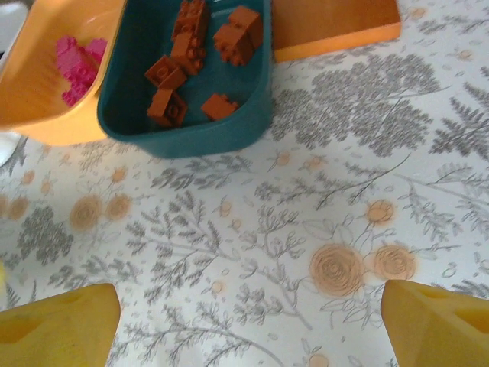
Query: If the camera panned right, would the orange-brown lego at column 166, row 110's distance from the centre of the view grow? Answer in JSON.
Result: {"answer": "yes"}
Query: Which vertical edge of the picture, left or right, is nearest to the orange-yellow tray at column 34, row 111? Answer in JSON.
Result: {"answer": "left"}
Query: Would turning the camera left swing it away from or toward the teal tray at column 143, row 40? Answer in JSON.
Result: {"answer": "toward"}
